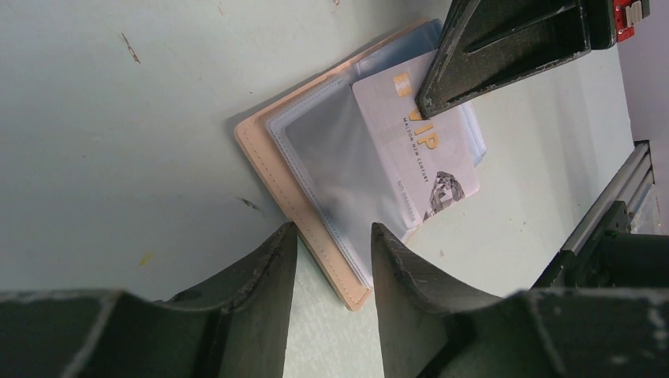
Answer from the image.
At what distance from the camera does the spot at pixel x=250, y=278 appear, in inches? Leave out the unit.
3.4

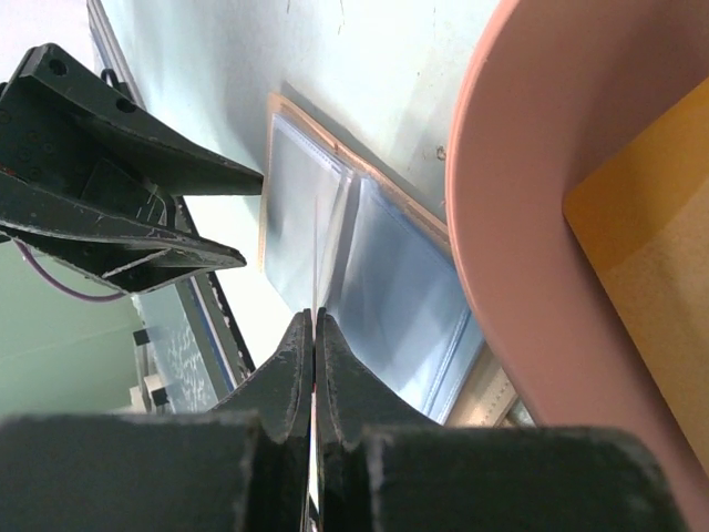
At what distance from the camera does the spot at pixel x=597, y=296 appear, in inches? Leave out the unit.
3.6

